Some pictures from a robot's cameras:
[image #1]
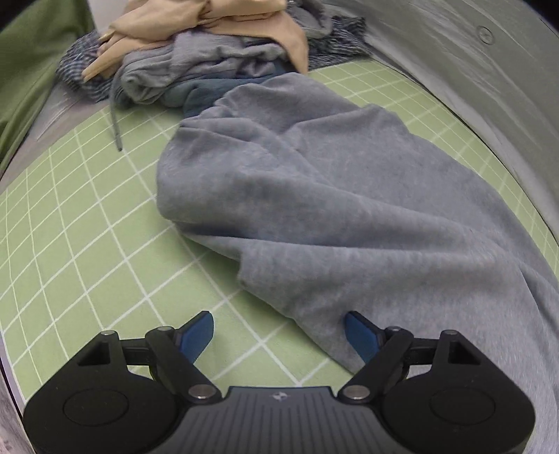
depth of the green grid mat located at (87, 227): 197 mm
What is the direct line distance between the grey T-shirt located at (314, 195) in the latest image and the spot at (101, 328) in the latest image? 185 mm
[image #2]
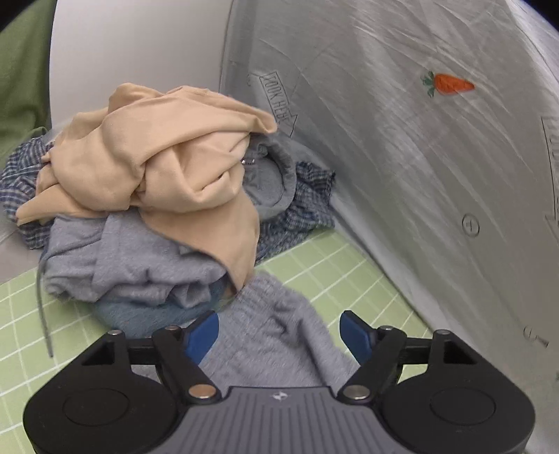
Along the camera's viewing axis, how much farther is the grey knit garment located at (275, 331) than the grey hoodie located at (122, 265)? 77 mm
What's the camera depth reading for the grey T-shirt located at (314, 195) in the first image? 151 mm
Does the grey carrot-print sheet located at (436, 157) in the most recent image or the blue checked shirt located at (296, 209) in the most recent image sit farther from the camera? the blue checked shirt
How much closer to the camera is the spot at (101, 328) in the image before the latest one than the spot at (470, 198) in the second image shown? 89 mm
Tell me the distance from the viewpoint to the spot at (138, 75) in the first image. 199 mm
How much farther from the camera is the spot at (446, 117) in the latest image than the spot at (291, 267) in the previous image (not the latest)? 91 mm
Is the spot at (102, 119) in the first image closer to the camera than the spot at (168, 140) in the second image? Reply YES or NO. NO
